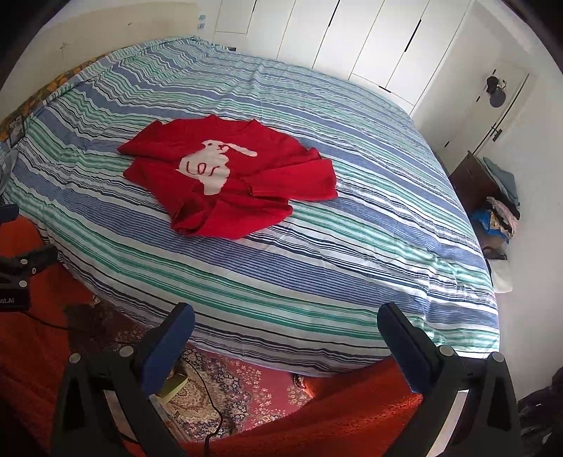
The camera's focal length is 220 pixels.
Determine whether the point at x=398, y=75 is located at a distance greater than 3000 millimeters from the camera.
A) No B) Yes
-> A
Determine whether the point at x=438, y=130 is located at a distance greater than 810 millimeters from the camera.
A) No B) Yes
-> B
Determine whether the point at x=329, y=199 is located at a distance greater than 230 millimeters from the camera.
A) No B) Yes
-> B
